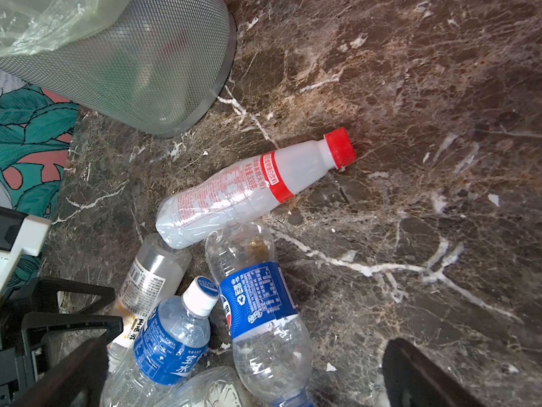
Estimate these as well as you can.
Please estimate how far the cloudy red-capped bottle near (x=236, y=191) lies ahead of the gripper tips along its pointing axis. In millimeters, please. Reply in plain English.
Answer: The fingertips would draw even with the cloudy red-capped bottle near (x=236, y=191) after a forward move of 167mm.
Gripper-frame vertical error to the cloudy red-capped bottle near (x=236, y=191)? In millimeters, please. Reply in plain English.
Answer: For the arm to point straight at the cloudy red-capped bottle near (x=236, y=191), its up/down shift in the gripper's frame is 25mm down.
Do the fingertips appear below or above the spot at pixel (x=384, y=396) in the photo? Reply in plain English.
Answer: The fingertips appear above the spot at pixel (x=384, y=396) in the photo.
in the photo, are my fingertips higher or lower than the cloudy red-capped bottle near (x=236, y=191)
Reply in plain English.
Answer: In the photo, the fingertips appear lower than the cloudy red-capped bottle near (x=236, y=191).
